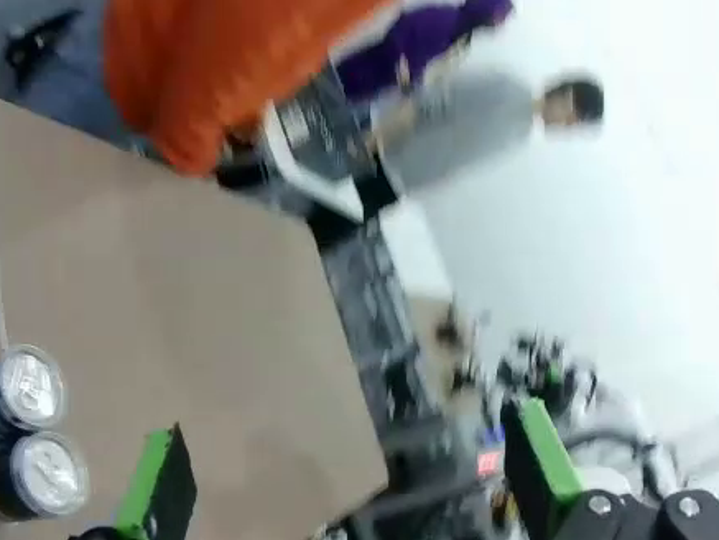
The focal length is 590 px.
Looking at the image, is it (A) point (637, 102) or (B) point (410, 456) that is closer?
(B) point (410, 456)

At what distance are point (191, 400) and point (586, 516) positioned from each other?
0.697m

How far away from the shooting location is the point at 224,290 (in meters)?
0.907

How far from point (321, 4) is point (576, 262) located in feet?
13.872

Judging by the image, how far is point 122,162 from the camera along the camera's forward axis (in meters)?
0.772

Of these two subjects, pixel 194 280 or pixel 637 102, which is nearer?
pixel 194 280

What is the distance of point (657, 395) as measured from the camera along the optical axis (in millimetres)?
4314

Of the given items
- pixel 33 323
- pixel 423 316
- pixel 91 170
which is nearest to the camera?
pixel 33 323

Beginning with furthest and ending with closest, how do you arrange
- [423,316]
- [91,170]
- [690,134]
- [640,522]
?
[690,134] → [423,316] → [91,170] → [640,522]

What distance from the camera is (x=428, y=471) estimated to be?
2776mm

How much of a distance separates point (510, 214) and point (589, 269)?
777 mm

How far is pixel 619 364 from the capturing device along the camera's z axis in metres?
4.442

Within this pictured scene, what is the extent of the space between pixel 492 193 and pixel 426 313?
2301mm

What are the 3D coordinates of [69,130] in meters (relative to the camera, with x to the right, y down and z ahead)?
(-0.368, -0.177, 0.683)

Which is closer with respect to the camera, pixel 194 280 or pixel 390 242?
pixel 194 280

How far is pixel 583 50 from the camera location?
4.169m

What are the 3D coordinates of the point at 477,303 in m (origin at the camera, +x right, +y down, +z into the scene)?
(0.985, 0.281, 4.864)

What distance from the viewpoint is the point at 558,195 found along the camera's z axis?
4543 mm

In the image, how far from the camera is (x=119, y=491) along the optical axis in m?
0.550

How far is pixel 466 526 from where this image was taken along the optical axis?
2.692m

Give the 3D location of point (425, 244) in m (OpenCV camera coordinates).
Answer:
(0.413, -0.159, 3.698)

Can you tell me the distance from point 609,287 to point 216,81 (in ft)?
14.179

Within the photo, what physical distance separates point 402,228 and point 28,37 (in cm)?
215.9
